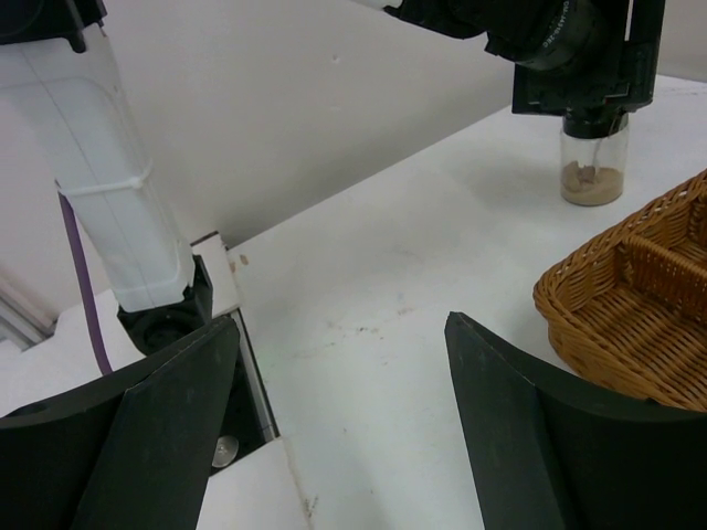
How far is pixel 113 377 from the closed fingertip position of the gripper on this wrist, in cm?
7.3

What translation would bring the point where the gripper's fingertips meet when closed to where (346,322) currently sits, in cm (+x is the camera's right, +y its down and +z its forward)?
(-0.5, 3.9, 32.0)

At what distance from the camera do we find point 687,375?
0.308 m

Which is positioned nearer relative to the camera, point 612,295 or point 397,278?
point 612,295

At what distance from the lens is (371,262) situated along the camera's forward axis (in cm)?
53.2

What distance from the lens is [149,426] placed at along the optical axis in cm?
8.7

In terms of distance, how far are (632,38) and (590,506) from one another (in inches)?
15.91

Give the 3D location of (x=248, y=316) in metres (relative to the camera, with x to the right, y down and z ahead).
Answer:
(-0.130, 0.058, 0.528)

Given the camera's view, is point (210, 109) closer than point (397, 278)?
No

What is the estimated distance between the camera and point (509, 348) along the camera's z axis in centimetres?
10.7

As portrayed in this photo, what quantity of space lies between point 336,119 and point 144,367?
64.1cm

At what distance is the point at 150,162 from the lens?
30.9 centimetres

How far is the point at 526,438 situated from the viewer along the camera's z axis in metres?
0.080

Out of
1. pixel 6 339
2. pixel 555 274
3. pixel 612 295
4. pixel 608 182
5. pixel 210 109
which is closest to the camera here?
pixel 555 274

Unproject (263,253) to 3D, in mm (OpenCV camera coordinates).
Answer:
(-131, -22, 621)

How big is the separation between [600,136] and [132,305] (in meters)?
0.457

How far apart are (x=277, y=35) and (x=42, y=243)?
43.4cm

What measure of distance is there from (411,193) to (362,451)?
1.212ft

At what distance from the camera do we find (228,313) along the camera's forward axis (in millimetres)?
547

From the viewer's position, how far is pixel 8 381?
57.8cm

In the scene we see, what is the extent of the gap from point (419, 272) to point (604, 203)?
0.715 feet

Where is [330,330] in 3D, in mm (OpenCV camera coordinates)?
(-26, 67, 468)

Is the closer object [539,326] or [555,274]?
[555,274]

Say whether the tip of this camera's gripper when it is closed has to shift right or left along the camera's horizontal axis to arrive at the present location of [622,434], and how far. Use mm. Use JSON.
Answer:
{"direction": "right", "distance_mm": 37}

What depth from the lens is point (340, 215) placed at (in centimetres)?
62.9

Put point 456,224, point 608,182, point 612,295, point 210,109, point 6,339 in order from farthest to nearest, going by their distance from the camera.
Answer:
1. point 6,339
2. point 210,109
3. point 456,224
4. point 608,182
5. point 612,295

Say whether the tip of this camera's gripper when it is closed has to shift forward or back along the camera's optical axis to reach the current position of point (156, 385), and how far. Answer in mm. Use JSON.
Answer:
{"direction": "back", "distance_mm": 60}
